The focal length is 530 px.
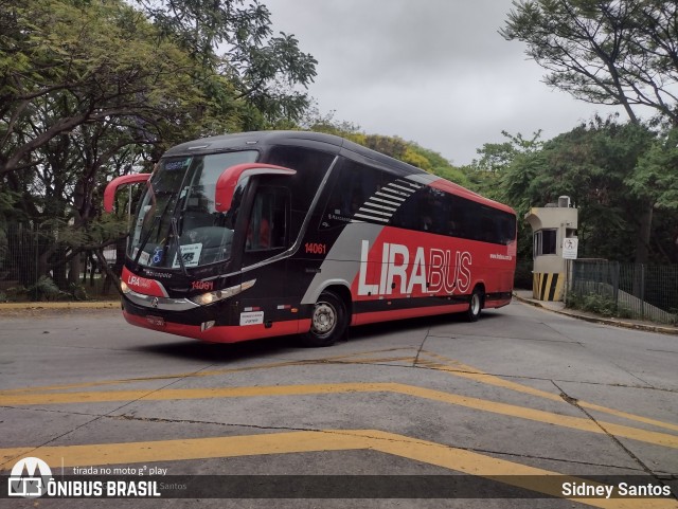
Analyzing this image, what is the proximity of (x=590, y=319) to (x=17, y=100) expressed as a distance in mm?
19604

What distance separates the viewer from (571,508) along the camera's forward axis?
3381mm

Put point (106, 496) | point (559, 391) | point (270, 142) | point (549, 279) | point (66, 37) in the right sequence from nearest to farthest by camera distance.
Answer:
point (106, 496) → point (559, 391) → point (270, 142) → point (66, 37) → point (549, 279)

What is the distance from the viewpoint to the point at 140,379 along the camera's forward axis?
6355 millimetres

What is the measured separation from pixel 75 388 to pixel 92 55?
9.36 m

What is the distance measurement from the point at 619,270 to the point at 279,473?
18742 mm

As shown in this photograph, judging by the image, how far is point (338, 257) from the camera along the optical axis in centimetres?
914

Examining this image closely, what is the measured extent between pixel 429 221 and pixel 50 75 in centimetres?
1137

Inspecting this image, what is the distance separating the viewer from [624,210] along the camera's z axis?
2603cm

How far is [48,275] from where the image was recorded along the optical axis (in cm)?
1897

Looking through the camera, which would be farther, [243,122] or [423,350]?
[243,122]

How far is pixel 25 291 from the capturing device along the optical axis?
17.3 metres

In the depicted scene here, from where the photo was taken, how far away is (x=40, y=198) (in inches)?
901

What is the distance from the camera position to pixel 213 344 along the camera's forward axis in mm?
8992

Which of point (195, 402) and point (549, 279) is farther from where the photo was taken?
point (549, 279)

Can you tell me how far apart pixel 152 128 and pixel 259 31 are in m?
4.53

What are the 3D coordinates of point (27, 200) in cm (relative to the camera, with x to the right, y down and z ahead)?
(-1311, -227, 2217)

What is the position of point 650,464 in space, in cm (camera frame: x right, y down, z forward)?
(249, 167, 421)

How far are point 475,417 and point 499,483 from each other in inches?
59.7

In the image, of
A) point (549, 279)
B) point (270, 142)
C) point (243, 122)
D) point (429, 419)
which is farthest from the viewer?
point (549, 279)

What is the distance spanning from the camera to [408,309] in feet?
37.5

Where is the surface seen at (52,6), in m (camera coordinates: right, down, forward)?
(-6.65, -5.75, 12.23)
